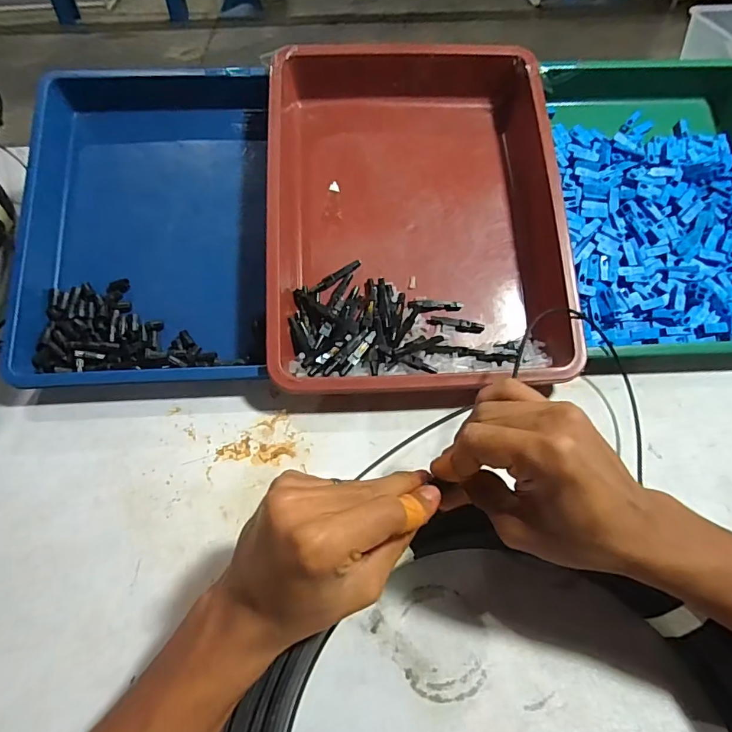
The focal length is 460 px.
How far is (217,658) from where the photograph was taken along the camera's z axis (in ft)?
0.729

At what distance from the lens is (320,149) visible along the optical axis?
481mm

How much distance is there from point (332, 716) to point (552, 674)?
13.6cm

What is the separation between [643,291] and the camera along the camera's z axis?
441mm

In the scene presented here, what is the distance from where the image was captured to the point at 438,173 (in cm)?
47.9

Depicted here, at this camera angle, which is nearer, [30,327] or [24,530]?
[24,530]

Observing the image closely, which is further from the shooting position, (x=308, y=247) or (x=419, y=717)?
(x=308, y=247)

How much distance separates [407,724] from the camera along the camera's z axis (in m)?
0.265

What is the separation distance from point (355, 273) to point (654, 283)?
0.939 ft

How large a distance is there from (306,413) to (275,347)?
0.211 feet

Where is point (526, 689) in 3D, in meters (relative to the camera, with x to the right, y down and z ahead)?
(0.097, 0.195, 0.276)

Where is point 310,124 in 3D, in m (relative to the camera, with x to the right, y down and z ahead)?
(-0.058, -0.251, 0.485)

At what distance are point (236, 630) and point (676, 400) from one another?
1.307 feet

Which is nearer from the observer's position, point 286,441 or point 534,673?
point 534,673

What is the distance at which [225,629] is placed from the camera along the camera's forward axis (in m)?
0.227

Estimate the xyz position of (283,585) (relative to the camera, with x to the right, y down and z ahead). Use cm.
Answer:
(-3.8, 10.0, 20.9)

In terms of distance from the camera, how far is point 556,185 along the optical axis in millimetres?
425

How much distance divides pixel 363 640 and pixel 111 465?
0.237m

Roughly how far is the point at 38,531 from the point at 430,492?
0.956 ft

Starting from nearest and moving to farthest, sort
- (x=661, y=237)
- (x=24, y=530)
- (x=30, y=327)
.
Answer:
1. (x=24, y=530)
2. (x=30, y=327)
3. (x=661, y=237)

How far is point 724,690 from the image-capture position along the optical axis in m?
0.257

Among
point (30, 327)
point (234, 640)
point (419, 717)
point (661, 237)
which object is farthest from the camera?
point (661, 237)

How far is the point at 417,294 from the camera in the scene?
0.447 meters
